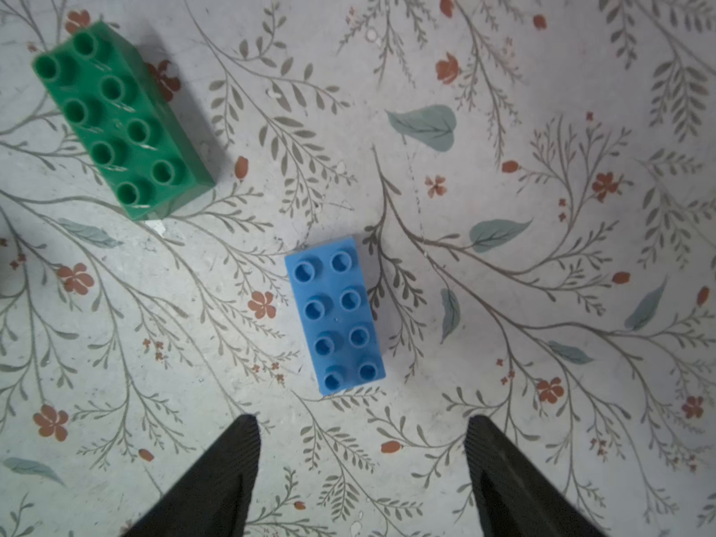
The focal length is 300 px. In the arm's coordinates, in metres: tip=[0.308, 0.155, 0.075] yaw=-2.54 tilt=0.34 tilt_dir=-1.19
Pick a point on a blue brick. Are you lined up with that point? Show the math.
Blue brick: pixel (335, 316)
Going straight down, the gripper lands at: (356, 367)
Gap right in the picture: about -0.010 m
Gap up in the picture: about 0.023 m
Picture right, in the arm's axes = (cos(yaw), sin(yaw)) = (cos(-2.54), sin(-2.54)) = (-0.824, -0.566)
Picture up, in the arm's axes = (-sin(yaw), cos(yaw)) = (0.566, -0.824)
Move = gap right * picture right + gap up * picture up = -0.010 * (-0.824, -0.566) + 0.023 * (0.566, -0.824) = (0.021, -0.013) m
Target = tip + move = (0.308, 0.155) + (0.021, -0.013) = (0.329, 0.142) m
Distance to move = sqrt(0.021^2 + (-0.013)^2) = 0.025 m
Lined up (within 0.02 m)? 0.025 >= 0.02, so no
